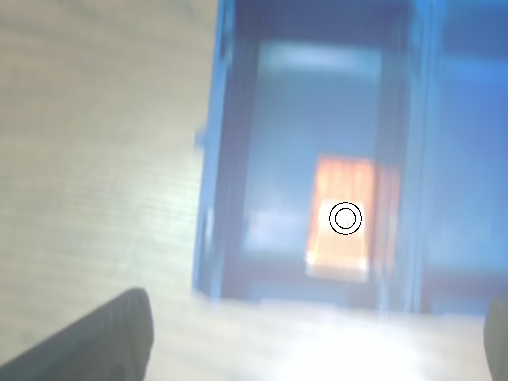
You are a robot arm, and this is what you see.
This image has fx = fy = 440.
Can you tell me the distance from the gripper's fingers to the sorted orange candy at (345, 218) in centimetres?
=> 15.9 cm.
